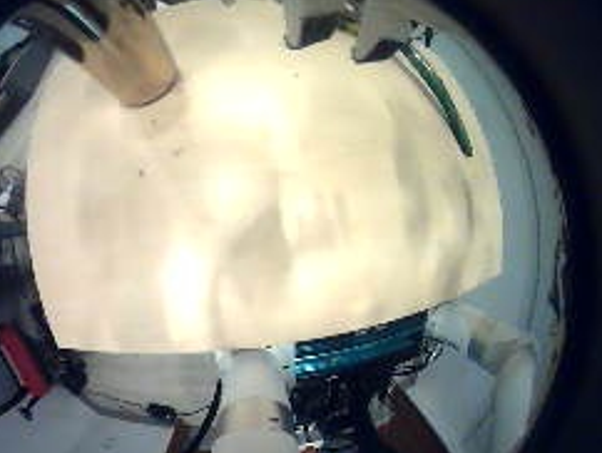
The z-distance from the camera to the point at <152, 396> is 62.0 centimetres.
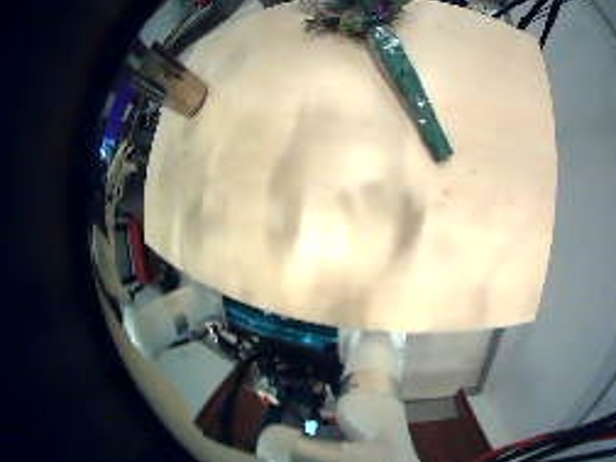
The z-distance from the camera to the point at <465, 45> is 16.1 centimetres.
